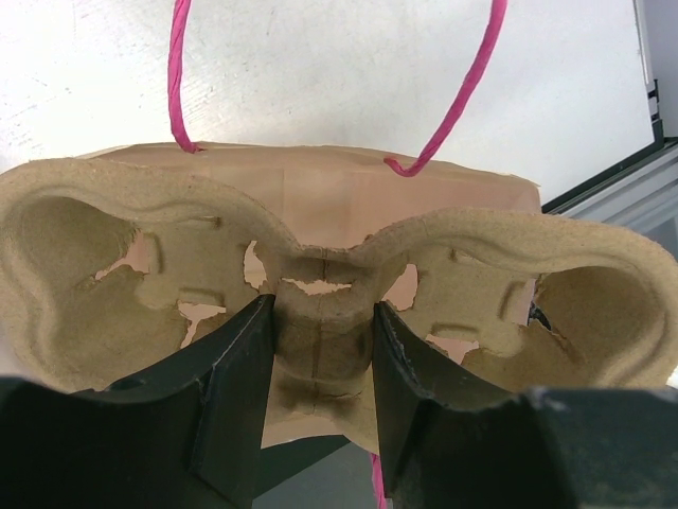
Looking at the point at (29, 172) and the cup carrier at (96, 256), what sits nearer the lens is the point at (29, 172).
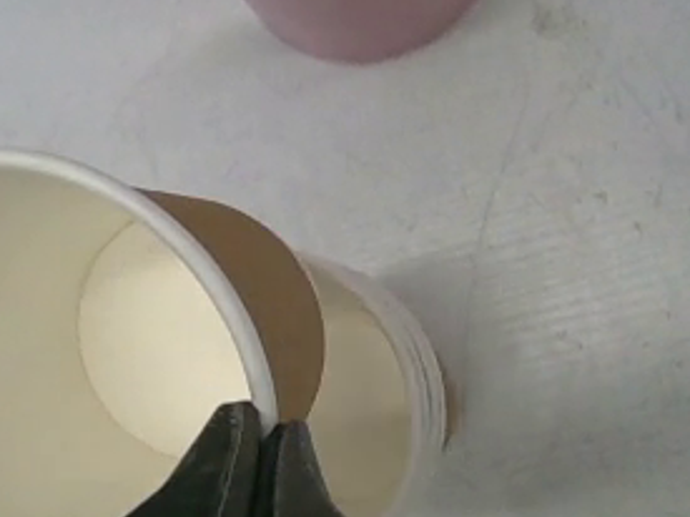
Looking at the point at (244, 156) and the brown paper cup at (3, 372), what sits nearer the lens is the brown paper cup at (3, 372).
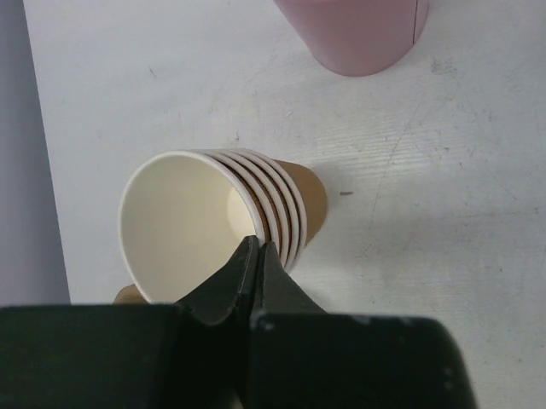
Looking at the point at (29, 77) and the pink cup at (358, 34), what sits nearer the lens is the pink cup at (358, 34).
